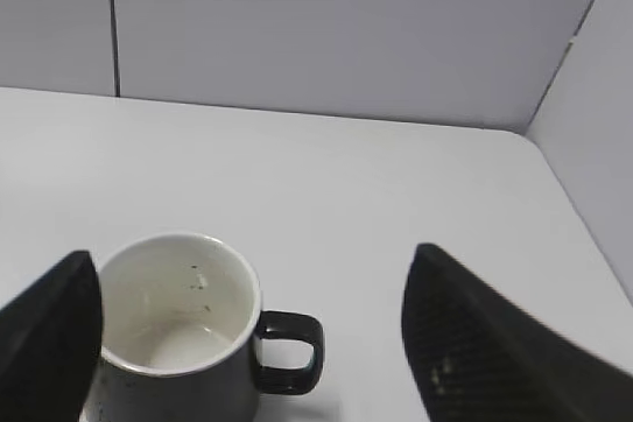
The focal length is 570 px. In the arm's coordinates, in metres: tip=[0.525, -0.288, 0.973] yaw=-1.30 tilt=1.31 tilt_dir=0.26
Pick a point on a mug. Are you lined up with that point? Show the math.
Mug: at (177, 347)
Where the gripper would land if it went straight down: below the picture
Gap right in the picture ≈ -0.033 m
Gap up in the picture ≈ 0.116 m
Picture right, in the arm's axes = (cos(yaw), sin(yaw)) = (cos(-1.30), sin(-1.30)) = (0.267, -0.964)
Picture up, in the arm's axes = (-sin(yaw), cos(yaw)) = (0.964, 0.267)
Move = gap right × picture right + gap up × picture up = -0.033 × (0.267, -0.964) + 0.116 × (0.964, 0.267) = (0.103, 0.063) m
Target = tip + move = (0.525, -0.288) + (0.103, 0.063) = (0.628, -0.225) m
Distance to move = √(0.103² + 0.063²) = 0.121 m
Lined up (within 0.02 m)? 0.121 ≥ 0.02, so no
